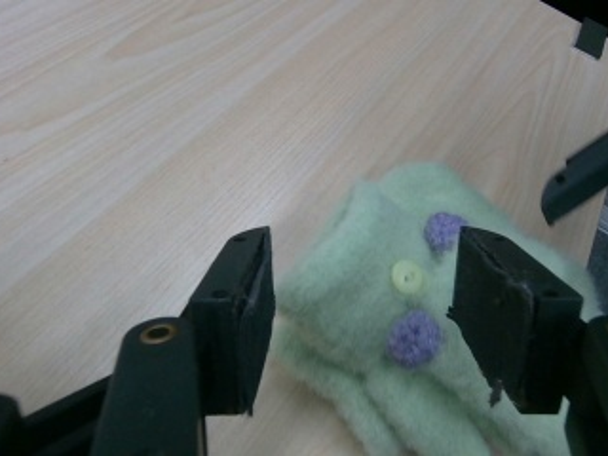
Question: in the picture how much farther away the spot at (458, 76) is than the spot at (388, 149)
1. 42 mm
2. 25 mm
Answer: 1

Question: The spot at (76, 63) or the spot at (557, 135), which one's closer?
1. the spot at (557, 135)
2. the spot at (76, 63)
Answer: 2

Question: How far does the camera sit from the spot at (189, 18)?
1. 136 mm
2. 238 mm
Answer: 2

